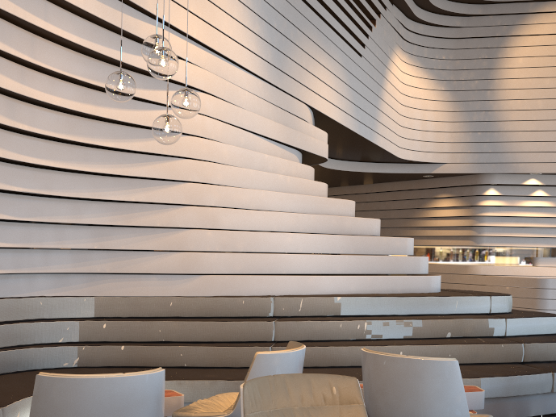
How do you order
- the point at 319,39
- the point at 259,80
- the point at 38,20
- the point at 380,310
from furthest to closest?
the point at 319,39 → the point at 259,80 → the point at 380,310 → the point at 38,20

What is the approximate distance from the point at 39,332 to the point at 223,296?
4.75 ft

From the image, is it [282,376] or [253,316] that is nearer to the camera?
[282,376]

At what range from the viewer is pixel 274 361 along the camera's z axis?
363cm

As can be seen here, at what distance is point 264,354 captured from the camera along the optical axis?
361 cm

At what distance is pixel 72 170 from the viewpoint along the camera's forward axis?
4.92 m

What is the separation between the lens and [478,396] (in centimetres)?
477

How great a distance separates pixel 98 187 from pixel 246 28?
2200 mm

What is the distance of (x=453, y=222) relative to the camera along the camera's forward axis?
13666 mm

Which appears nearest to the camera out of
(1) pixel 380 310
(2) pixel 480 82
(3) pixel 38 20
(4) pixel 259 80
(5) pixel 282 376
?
(5) pixel 282 376

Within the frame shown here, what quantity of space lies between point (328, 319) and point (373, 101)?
5.46 metres

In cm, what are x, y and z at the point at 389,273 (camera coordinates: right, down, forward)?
(104, 61, 672)

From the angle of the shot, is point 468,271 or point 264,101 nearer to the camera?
point 264,101

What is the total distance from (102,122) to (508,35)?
971 centimetres

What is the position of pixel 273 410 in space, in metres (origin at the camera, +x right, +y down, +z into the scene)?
(-0.02, 0.82, 2.85)

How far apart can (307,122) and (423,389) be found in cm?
483

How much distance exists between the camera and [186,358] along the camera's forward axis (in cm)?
526

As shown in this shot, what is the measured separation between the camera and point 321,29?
27.5ft

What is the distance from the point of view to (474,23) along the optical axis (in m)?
12.9

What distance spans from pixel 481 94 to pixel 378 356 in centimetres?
998

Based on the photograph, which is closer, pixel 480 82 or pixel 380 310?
pixel 380 310

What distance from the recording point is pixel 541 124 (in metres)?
12.7

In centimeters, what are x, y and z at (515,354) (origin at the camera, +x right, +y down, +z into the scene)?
(198, 123, 604)
